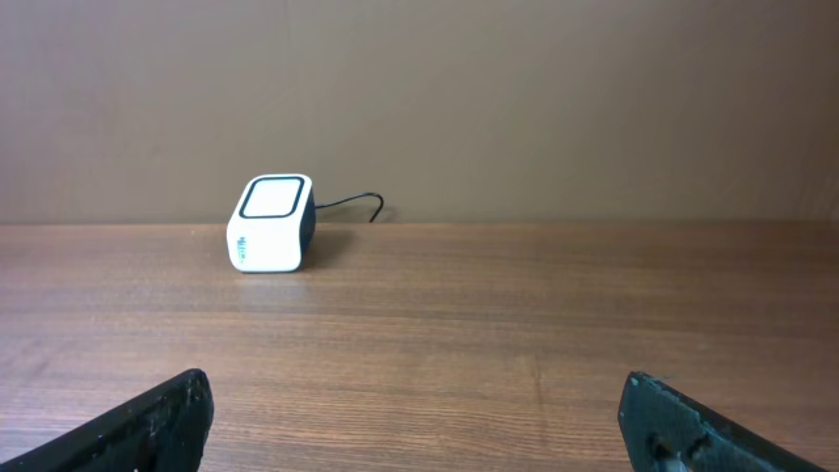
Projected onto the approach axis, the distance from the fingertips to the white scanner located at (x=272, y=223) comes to 15.4 inches.
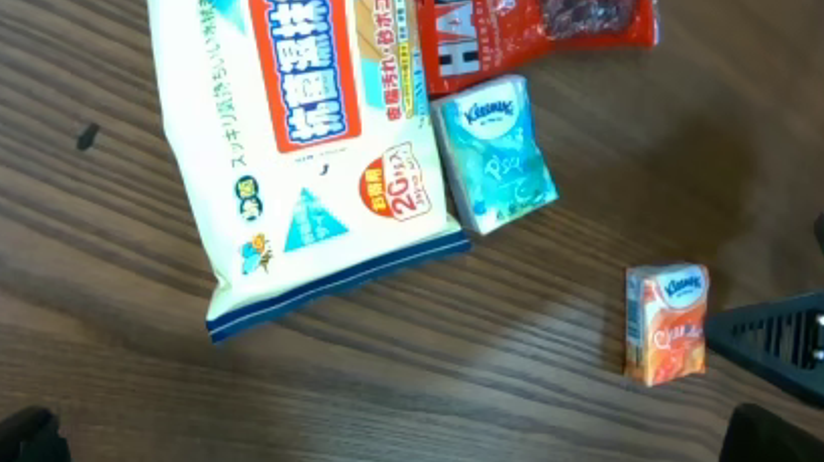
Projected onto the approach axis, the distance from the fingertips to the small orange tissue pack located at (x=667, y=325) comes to 10.7 inches.
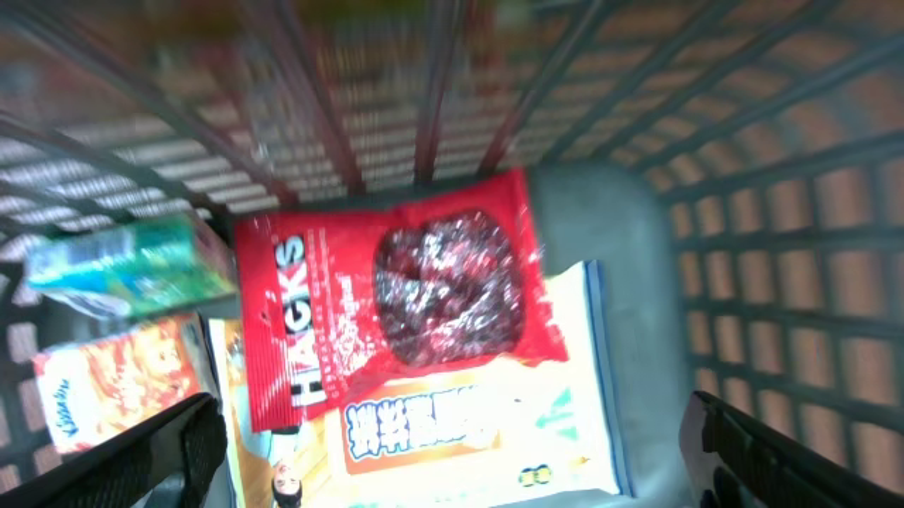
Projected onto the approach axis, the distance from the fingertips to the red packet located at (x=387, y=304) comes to 5.7 inches.
